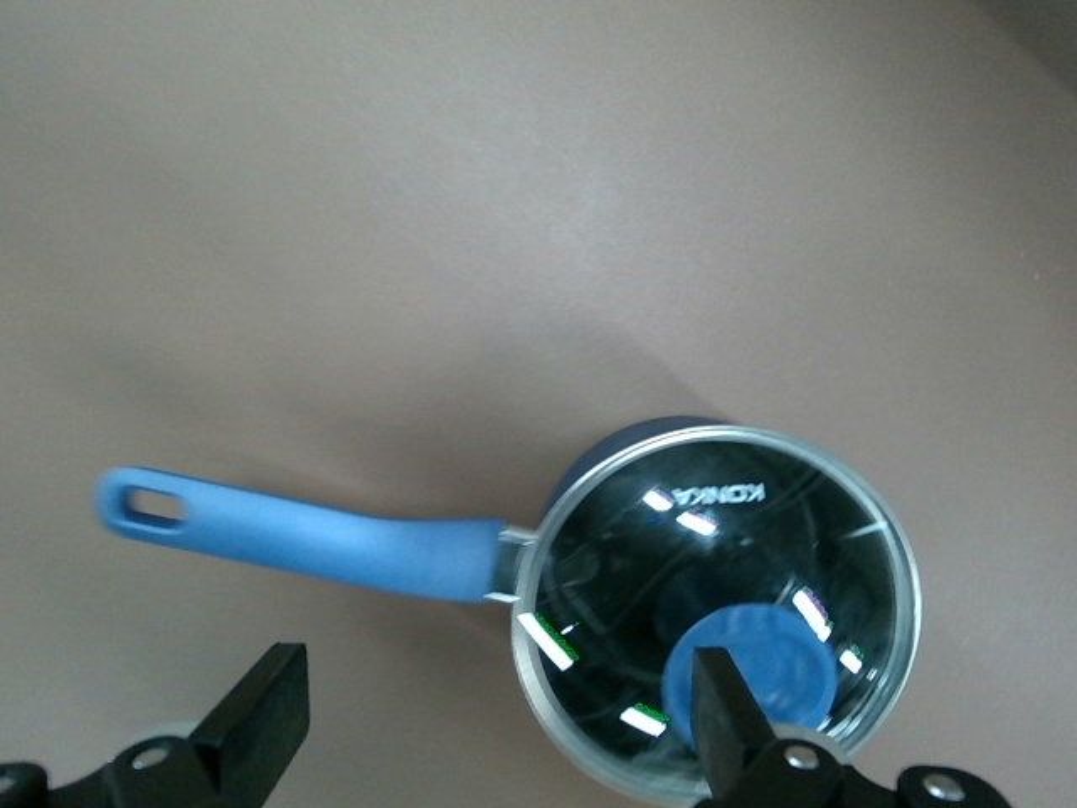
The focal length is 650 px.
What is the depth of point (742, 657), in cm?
23.2
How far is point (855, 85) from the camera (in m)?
0.326
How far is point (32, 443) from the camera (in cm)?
35.8
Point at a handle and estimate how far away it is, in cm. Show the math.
Position in the image: (431, 559)
Endpoints: (97, 505), (494, 563)
Size in the image = √((494 - 97)² + (563 - 505)²) = 401 px
Real size ≈ 16.3 cm
Depth = focal length · real size / size in the image = 650 · 16.3 / 401 = 26.4 cm
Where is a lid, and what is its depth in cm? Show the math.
Position in the image: (704, 522)
Endpoints: (517, 666), (908, 547)
Size in the image = √((908 - 517)² + (666 - 547)²) = 409 px
Real size ≈ 16.9 cm
Depth = focal length · real size / size in the image = 650 · 16.9 / 409 = 26.9 cm
